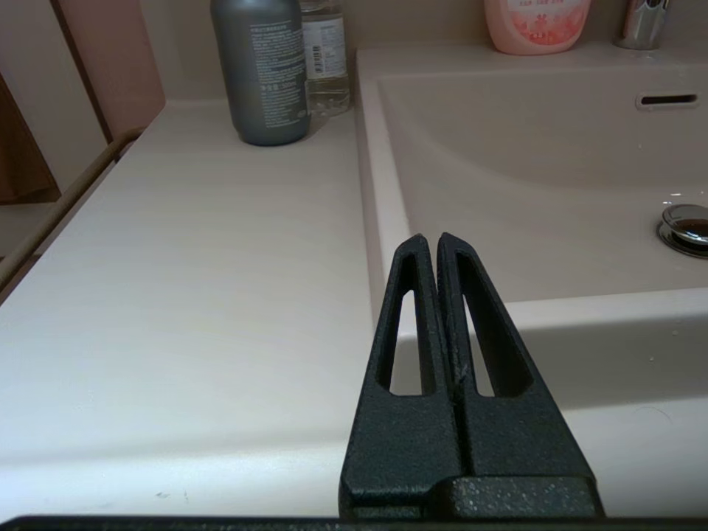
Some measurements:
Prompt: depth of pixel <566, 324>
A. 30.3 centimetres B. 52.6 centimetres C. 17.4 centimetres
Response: C. 17.4 centimetres

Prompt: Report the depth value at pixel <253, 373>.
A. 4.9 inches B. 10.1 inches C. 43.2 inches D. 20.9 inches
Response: B. 10.1 inches

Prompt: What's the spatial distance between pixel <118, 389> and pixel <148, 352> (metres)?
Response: 0.025 metres

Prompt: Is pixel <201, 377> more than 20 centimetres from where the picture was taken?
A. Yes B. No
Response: A. Yes

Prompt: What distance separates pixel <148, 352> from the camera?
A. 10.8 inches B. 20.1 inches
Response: A. 10.8 inches

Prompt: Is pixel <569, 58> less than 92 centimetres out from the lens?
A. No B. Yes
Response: B. Yes

